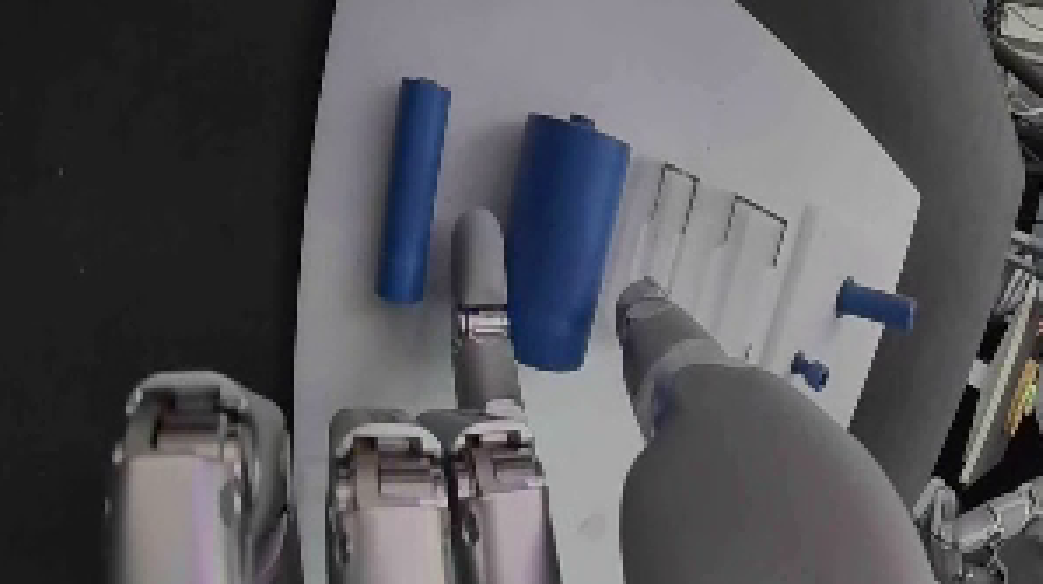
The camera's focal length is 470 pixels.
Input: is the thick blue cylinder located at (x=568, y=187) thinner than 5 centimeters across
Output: yep
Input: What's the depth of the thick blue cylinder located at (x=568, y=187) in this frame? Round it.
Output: 5 inches
